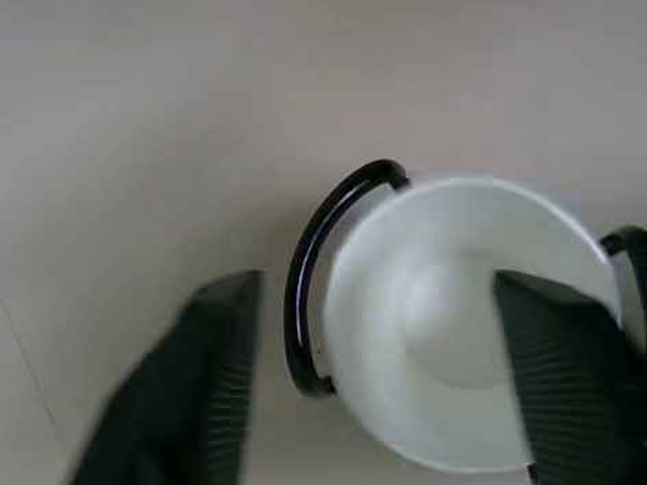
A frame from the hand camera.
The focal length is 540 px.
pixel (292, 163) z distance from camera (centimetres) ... 27.1
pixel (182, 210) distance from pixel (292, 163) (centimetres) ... 6.4
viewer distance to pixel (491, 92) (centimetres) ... 25.2
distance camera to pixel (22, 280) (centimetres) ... 30.8
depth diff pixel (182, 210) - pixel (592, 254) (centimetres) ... 12.9
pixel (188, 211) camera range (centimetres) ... 28.2
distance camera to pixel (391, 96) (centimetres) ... 26.4
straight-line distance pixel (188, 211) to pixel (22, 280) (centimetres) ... 11.3
